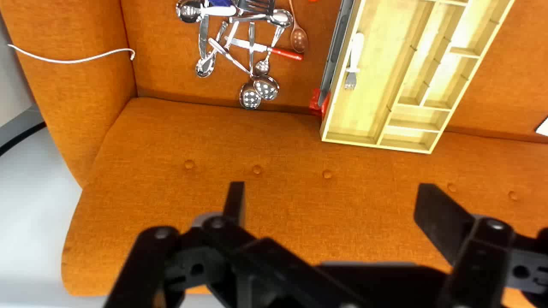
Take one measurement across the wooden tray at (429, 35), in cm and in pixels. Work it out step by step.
True size ≈ 30.3 cm
Edge pixels: (342, 51), (468, 82)
Size in pixels = √((468 − 342)² + (82 − 51)²) = 130 px
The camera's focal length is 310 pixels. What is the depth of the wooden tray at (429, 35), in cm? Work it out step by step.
Depth = focal length × true size ÷ size in pixels = 310 × 30.3 ÷ 130 = 72.3 cm
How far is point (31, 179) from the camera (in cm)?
101.4
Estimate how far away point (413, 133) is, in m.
0.838
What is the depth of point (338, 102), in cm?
78.2
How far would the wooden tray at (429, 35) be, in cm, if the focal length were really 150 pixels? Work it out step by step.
Depth = focal length × true size ÷ size in pixels = 150 × 30.3 ÷ 130 = 35.0 cm
